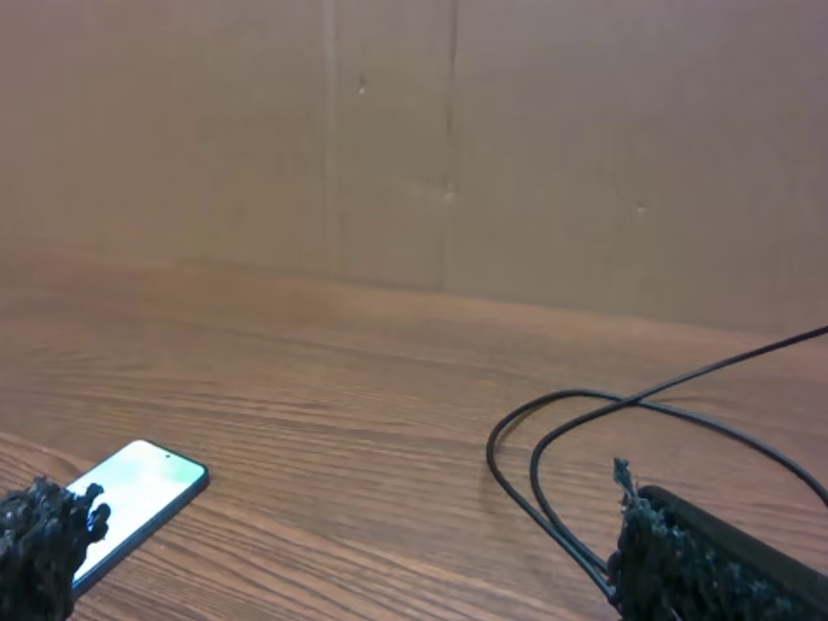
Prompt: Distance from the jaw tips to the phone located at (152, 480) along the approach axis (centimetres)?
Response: The along-axis distance from the fingertips to the phone located at (152, 480) works out to 21cm.

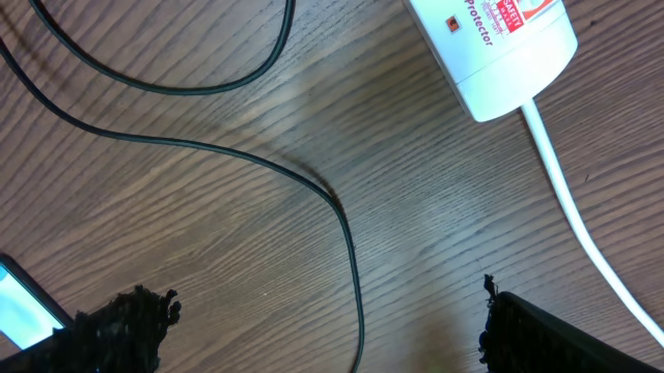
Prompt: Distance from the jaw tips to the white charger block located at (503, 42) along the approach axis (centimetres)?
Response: The along-axis distance from the fingertips to the white charger block located at (503, 42) works out to 12cm.

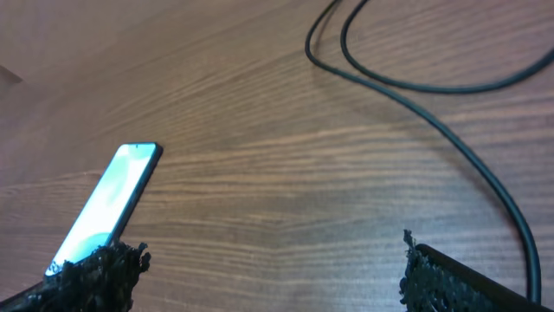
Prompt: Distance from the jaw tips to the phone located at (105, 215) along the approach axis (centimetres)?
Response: The along-axis distance from the fingertips to the phone located at (105, 215) works out to 16cm.

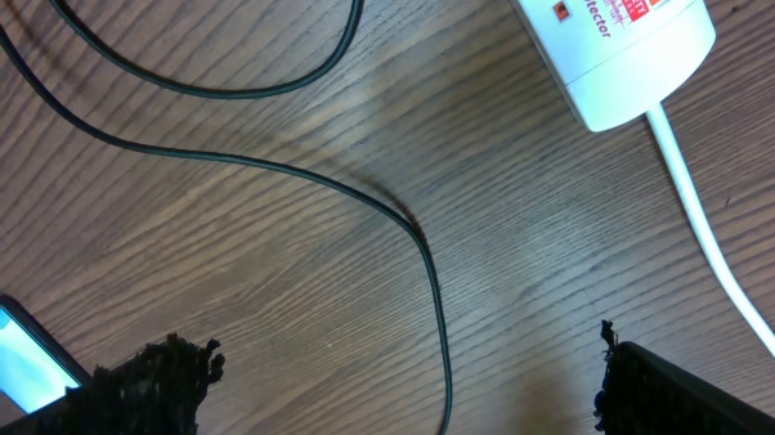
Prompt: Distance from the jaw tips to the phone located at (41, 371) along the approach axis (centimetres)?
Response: The along-axis distance from the fingertips to the phone located at (41, 371) works out to 17cm.

